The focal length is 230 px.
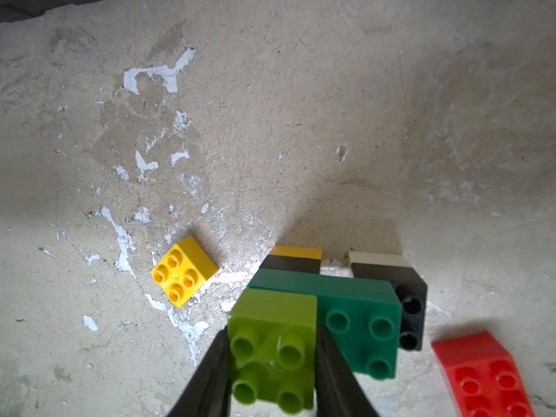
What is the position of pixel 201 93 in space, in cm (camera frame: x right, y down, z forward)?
(-5.2, -7.3, 15.7)

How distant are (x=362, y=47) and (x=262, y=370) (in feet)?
0.514

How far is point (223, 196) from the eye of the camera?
0.538 feet

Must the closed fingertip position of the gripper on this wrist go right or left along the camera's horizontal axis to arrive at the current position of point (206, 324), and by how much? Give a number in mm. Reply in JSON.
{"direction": "left", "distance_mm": 53}

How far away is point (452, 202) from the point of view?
0.446 ft

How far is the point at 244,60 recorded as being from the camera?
14.8cm

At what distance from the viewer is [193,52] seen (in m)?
0.154

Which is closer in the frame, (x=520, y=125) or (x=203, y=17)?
(x=520, y=125)

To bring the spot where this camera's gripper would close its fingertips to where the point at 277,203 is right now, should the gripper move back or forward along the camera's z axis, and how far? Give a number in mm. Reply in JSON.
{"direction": "forward", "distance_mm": 61}

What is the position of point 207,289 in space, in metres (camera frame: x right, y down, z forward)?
(-0.054, 0.058, 0.178)

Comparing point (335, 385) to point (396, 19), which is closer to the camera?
point (335, 385)

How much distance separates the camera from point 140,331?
0.197 metres

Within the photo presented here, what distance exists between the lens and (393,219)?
0.143 m

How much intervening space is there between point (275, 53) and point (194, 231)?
124mm

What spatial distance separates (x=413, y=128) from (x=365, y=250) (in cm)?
7.2

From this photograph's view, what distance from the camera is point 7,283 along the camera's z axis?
225 millimetres

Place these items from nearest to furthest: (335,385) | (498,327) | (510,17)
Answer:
(335,385)
(510,17)
(498,327)

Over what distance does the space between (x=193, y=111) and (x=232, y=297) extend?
0.128 metres

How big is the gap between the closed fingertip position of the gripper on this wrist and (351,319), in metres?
0.033

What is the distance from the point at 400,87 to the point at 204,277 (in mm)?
160

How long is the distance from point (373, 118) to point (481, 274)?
0.103m

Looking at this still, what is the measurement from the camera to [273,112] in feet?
0.489

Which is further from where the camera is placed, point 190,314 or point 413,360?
point 190,314

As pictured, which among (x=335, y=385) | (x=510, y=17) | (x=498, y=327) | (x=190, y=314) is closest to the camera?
(x=335, y=385)

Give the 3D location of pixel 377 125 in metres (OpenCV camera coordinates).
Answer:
(0.058, -0.045, 0.138)

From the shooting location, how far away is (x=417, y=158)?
5.37 inches

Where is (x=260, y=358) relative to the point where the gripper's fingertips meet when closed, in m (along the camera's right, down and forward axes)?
(-0.003, -0.002, -0.014)
